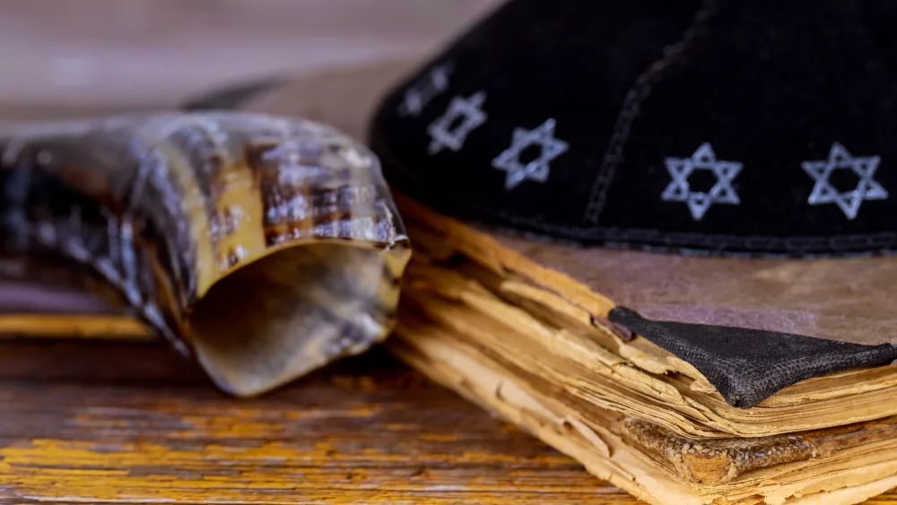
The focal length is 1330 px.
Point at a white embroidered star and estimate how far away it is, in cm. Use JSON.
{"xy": [846, 196], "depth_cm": 28.8}
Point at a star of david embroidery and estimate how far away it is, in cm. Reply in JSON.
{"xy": [699, 196], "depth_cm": 28.7}
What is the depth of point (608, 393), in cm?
25.5
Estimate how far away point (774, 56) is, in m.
0.293
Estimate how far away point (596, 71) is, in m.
0.302
